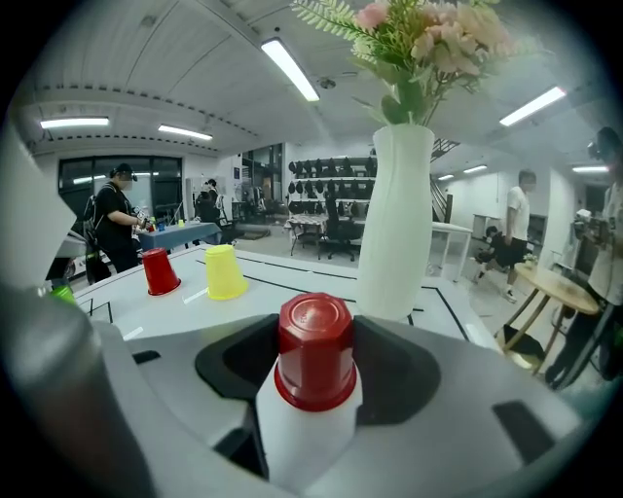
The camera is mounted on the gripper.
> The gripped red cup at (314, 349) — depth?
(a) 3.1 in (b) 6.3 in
a
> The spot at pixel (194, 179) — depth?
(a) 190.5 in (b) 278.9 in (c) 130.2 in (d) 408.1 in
c
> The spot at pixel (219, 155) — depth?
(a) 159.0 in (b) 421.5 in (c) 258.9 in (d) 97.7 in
a
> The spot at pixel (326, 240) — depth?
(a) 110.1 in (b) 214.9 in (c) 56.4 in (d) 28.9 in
a
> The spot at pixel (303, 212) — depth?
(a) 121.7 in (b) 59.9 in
a
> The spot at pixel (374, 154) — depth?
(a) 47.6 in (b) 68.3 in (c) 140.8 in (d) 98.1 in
d
